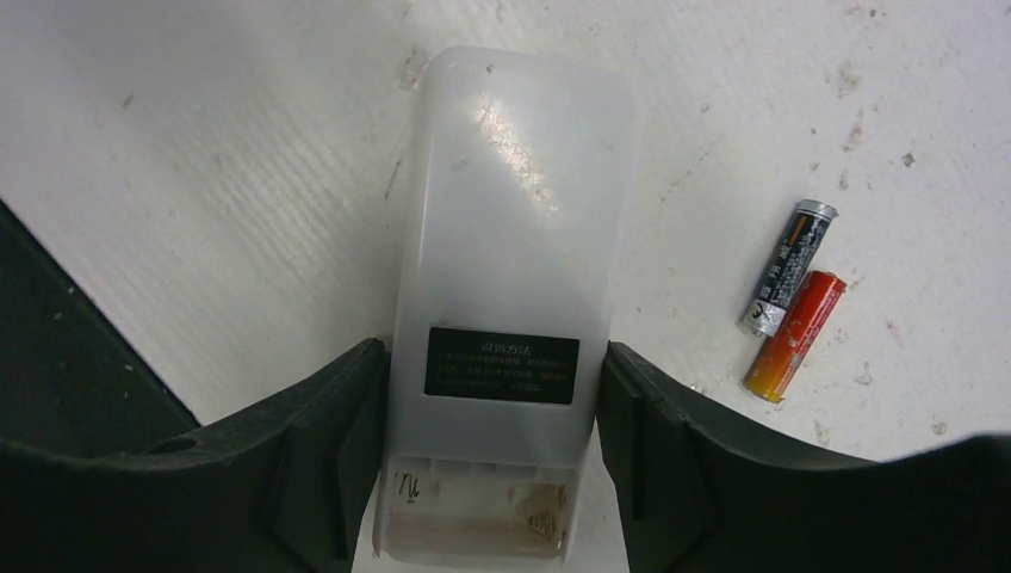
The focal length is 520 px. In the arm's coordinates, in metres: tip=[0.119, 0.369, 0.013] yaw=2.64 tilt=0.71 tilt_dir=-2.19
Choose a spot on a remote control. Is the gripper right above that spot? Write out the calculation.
Remote control: at (506, 239)
Spot straight below the gripper: (491, 349)
Offset right in the image ≈ 0.001 m
Offset up in the image ≈ 0.033 m
Image right, in the arm's axes = (cos(yaw), sin(yaw)) = (cos(2.64), sin(2.64)) = (-0.877, 0.481)
Image up, in the arm's axes = (-sin(yaw), cos(yaw)) = (-0.481, -0.877)
Move = offset right × image right + offset up × image up = 0.001 × (-0.877, 0.481) + 0.033 × (-0.481, -0.877) = (-0.017, -0.028) m
Goal = tip + move = (0.119, 0.369) + (-0.017, -0.028) = (0.102, 0.341) m
Distance to move = √((-0.017)² + (-0.028)²) = 0.033 m
Lined up (within 0.02 m)? 0.033 ≥ 0.02, so no
